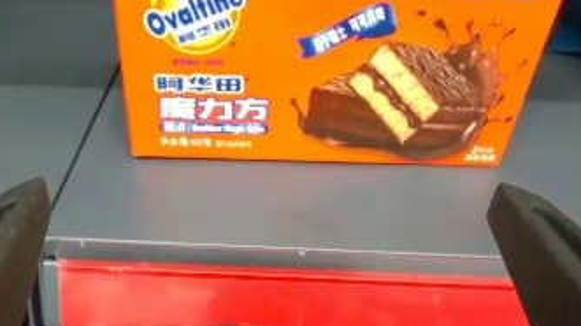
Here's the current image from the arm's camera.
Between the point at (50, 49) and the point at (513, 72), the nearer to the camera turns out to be the point at (513, 72).
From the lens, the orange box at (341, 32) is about 0.256 metres away.
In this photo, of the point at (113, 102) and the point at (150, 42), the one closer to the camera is the point at (150, 42).
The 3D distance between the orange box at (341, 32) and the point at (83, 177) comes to 0.132 metres.
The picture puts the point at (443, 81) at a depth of 0.270 metres.
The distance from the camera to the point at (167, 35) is 0.251 metres.
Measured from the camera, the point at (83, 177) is 0.257 metres away.
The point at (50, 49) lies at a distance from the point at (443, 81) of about 0.248 metres.
